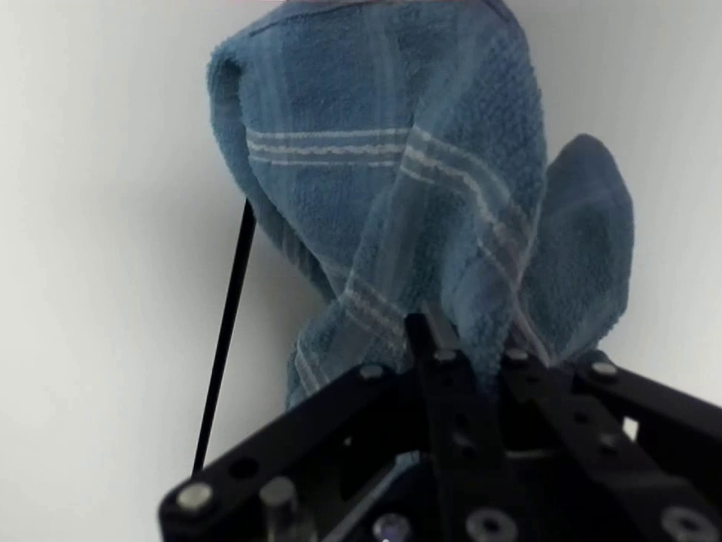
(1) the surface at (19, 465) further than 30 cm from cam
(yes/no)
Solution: Yes.
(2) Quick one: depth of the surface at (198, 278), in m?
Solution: Approx. 0.306 m.
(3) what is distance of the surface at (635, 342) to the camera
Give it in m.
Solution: Approx. 0.322 m.
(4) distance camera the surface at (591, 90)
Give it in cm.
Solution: Approx. 26.2 cm.
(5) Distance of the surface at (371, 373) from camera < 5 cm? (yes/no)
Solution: No.
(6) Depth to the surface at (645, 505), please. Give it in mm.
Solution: Approx. 73 mm.
